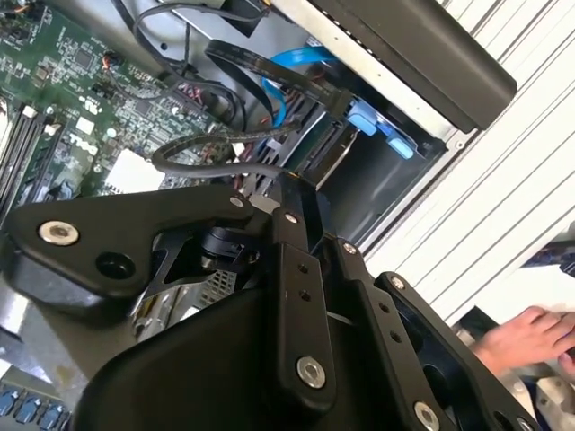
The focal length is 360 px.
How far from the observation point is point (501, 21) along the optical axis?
316 mm

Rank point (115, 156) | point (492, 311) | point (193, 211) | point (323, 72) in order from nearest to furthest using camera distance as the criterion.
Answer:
point (193, 211), point (323, 72), point (115, 156), point (492, 311)

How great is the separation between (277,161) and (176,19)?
169 mm

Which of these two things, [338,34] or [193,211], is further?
[338,34]

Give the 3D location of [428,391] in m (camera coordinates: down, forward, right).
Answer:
(0.037, 0.073, 0.029)

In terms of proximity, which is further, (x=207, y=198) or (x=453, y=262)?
(x=453, y=262)

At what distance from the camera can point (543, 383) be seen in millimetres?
749

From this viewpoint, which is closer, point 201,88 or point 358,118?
point 358,118

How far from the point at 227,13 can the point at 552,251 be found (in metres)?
0.56

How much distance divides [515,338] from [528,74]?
483 mm

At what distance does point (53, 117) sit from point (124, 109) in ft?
0.22

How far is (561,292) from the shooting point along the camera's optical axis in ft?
1.99

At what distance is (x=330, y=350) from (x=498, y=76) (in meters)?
0.18

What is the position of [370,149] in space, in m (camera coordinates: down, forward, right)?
(-0.052, 0.288, 0.068)

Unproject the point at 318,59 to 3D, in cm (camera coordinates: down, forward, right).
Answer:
(-7.9, 18.1, 1.6)

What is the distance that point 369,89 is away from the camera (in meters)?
0.19

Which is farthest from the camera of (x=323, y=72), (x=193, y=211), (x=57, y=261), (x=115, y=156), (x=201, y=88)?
(x=115, y=156)

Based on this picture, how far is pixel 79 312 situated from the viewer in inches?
2.66

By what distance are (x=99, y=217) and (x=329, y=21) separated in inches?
5.60

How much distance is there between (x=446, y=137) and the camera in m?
0.20

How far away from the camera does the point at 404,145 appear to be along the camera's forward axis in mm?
202

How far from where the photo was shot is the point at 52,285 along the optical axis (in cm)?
6.5

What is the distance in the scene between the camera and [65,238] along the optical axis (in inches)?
2.74
